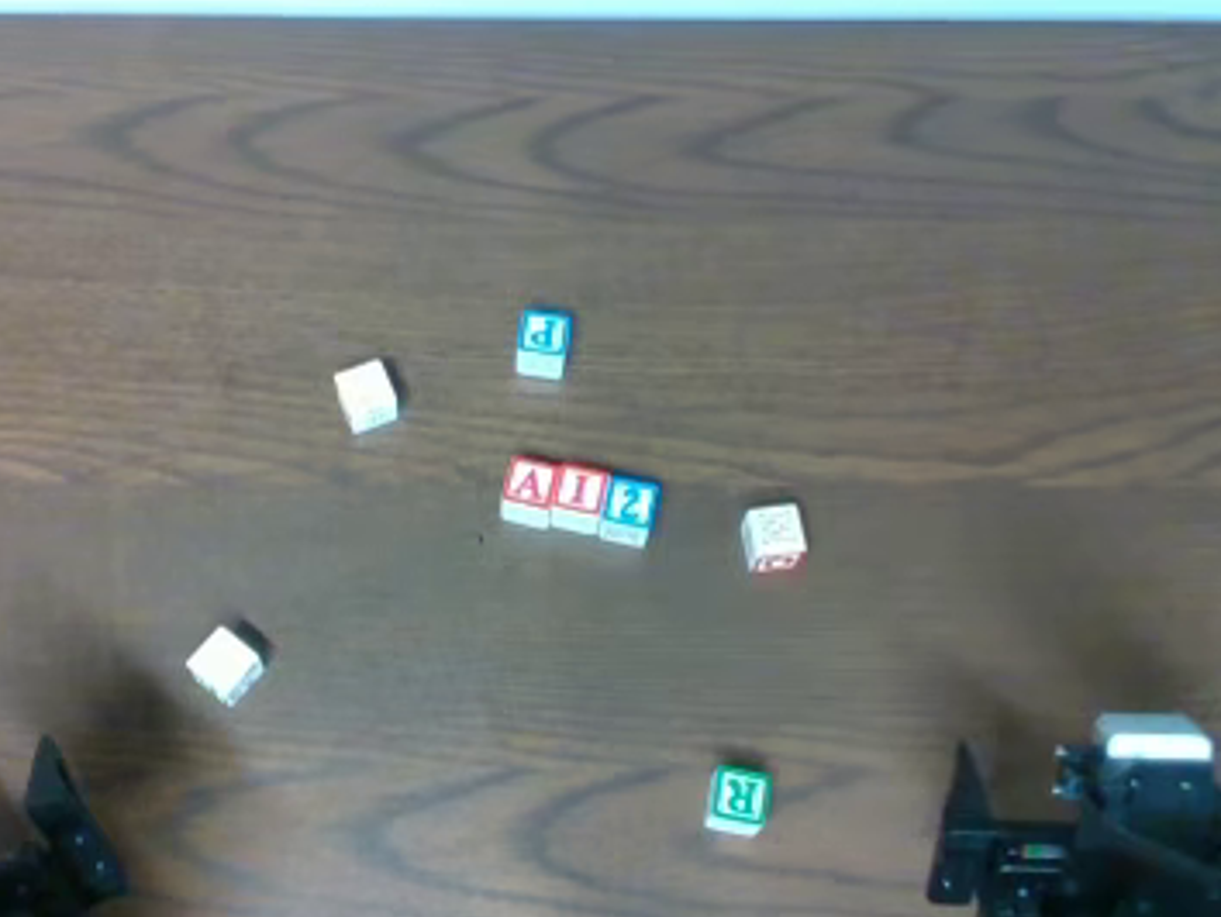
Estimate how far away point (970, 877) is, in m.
0.732
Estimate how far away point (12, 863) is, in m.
0.700
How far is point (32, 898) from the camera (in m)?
0.717
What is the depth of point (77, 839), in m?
0.729
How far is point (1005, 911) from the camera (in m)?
0.715
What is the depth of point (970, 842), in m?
0.717
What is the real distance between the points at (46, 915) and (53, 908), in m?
0.006
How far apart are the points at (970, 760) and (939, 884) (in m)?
0.066
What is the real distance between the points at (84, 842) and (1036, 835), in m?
0.434
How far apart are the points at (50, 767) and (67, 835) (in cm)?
3.9
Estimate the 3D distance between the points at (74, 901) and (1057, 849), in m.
0.447
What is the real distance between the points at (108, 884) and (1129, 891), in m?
0.455
